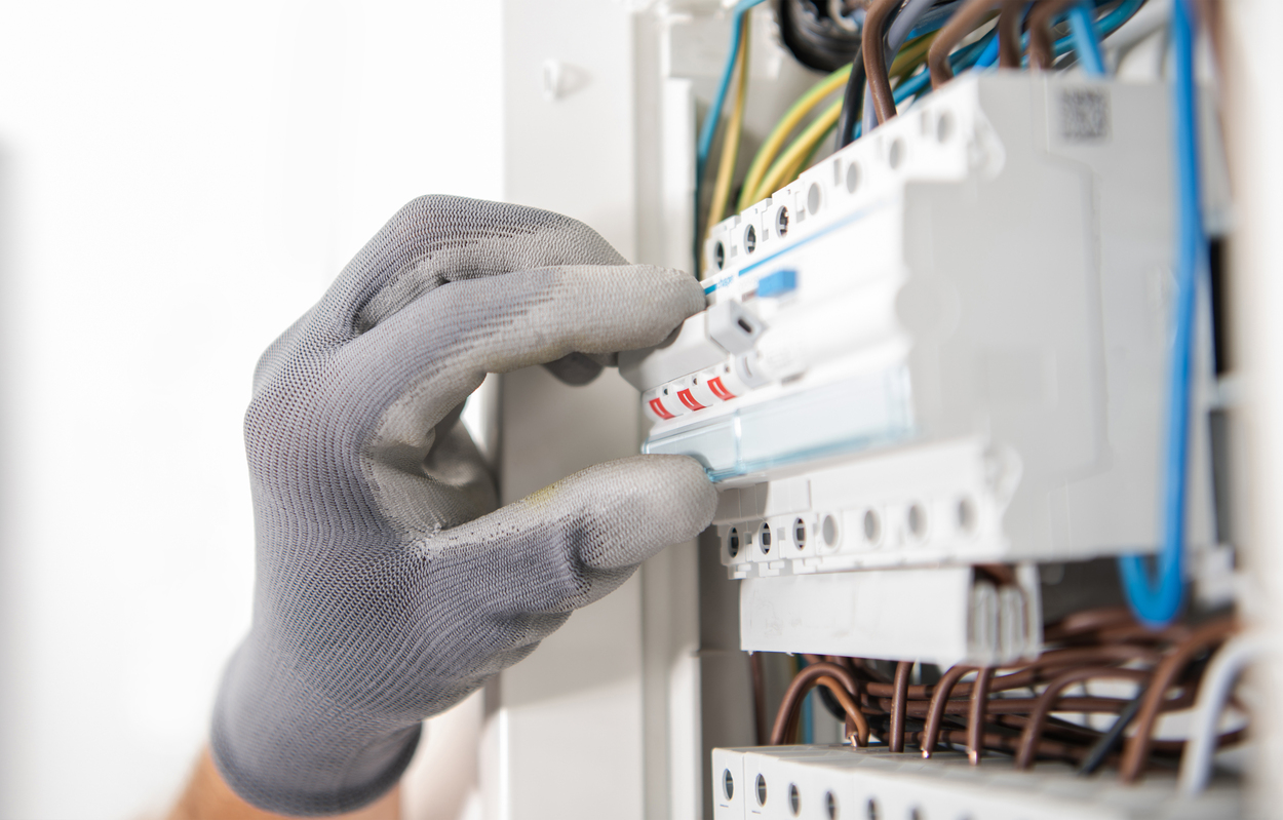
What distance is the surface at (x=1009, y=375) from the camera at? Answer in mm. 202
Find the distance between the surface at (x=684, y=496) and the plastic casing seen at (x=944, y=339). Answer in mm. 94
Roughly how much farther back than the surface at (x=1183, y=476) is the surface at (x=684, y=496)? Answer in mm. 68
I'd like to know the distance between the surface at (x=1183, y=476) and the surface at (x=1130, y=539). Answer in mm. 18
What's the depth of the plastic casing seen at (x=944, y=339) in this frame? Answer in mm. 201
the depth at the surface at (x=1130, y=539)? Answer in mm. 202
